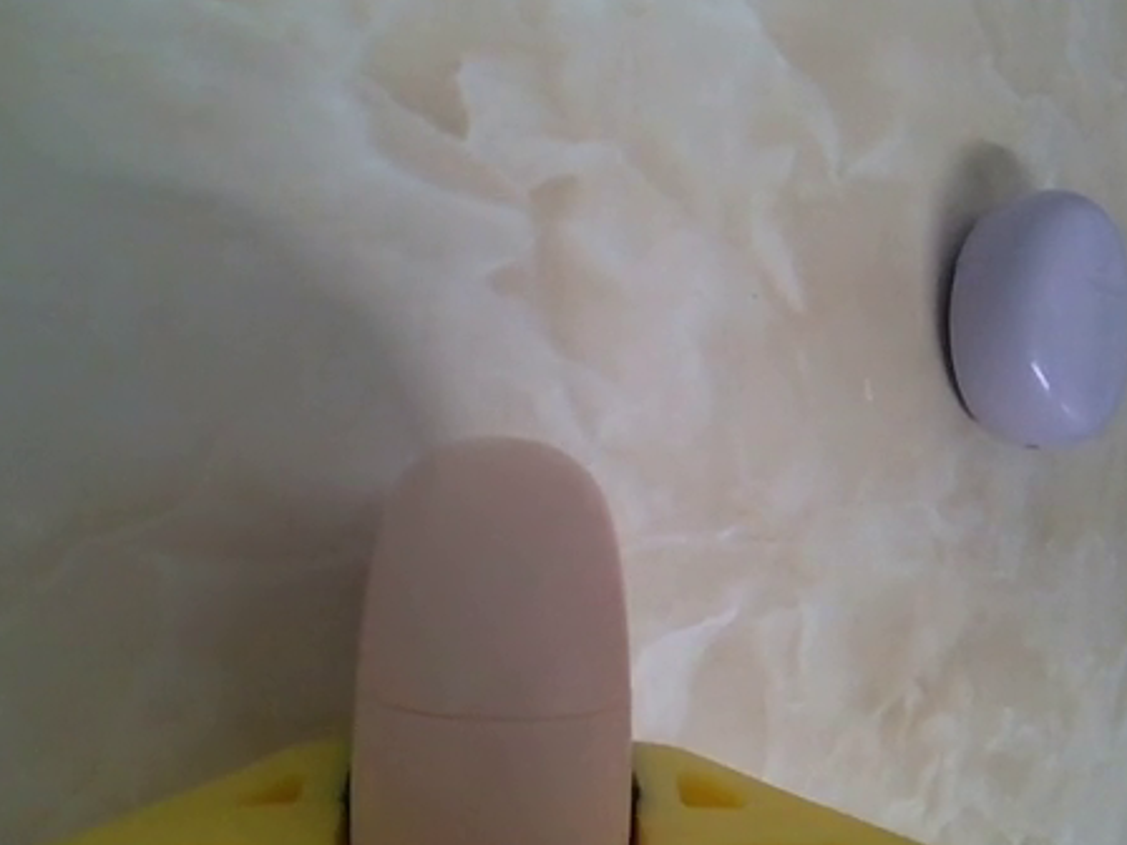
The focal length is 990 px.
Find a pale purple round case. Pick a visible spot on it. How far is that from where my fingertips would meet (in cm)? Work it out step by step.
Where the fingertips would meet: at (492, 794), depth: about 9.4 cm
Pale purple round case: at (1040, 300), depth: about 17.3 cm
Ahead = object depth - fingertip depth = 17.3 - 9.4 = 7.9 cm
Right of the fingertips: about 9.7 cm
Down from the fingertips: about -5.8 cm
Total distance = sqrt(ahead^2 + right^2 + down^2) = sqrt(7.9^2 + 9.7^2 + (-5.8)^2) = 13.8 cm
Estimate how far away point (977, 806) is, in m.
0.200
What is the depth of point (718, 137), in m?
0.144
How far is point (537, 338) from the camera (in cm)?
12.2
